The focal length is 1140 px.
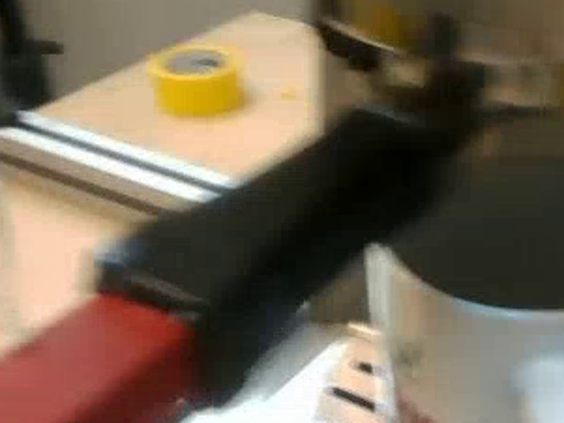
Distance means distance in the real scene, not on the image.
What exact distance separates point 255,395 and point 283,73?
16.85 inches

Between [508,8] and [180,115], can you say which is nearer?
[508,8]

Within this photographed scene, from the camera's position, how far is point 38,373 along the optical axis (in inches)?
6.70

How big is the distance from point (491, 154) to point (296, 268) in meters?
0.137

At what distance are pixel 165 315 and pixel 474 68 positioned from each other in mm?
88

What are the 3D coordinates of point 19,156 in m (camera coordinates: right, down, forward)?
(-0.144, -0.030, 0.656)

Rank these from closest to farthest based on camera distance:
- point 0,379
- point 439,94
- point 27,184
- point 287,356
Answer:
point 0,379 < point 439,94 < point 287,356 < point 27,184

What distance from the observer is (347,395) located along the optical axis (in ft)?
1.260

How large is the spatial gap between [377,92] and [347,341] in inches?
7.00

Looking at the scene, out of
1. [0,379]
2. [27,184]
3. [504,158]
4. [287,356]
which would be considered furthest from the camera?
[27,184]

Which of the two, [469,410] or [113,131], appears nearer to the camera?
[469,410]

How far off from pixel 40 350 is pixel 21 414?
15 mm

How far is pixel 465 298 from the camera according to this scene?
0.260m

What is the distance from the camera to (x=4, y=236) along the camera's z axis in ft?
1.368

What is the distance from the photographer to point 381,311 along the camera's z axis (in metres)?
0.288

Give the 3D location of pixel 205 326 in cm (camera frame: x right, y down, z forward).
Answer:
(-1.2, 1.8, 18.3)

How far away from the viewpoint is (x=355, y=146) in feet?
0.755

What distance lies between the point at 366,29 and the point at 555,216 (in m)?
0.083

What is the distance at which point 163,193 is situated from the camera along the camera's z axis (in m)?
0.587

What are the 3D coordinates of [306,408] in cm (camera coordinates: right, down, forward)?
(0.8, 6.6, 38.0)

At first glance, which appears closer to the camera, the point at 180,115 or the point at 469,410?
the point at 469,410

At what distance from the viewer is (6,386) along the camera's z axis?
168mm

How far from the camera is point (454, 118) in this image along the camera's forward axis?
0.242 m
